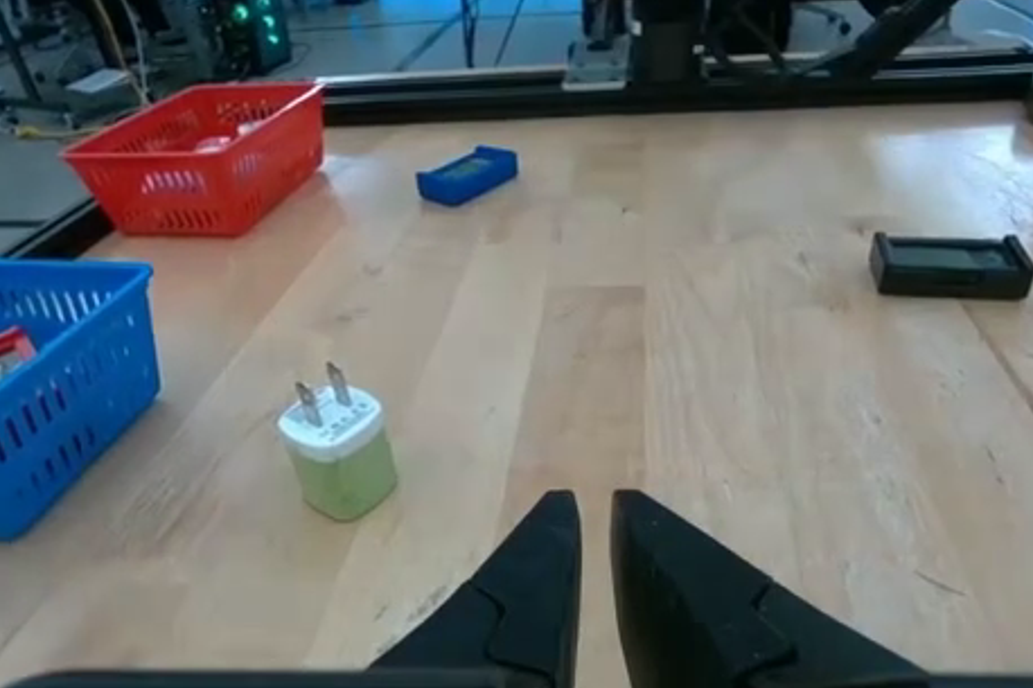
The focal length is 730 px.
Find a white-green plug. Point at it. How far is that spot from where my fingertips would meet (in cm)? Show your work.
Where the fingertips would meet: at (587, 515), depth ≈ 11.0 cm
White-green plug: at (337, 447), depth ≈ 23.1 cm
Ahead = object depth − fingertip depth = 23.1 − 11.0 = 12.1 cm
Right of the fingertips ≈ -6.8 cm
Down from the fingertips ≈ 0.0 cm
Total distance = √(ahead² + right² + down²) = √(12.1² + (-6.8)² + 0.0²) = 13.9 cm
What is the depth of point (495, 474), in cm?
26.0
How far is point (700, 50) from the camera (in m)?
0.580
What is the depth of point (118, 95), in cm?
360.5
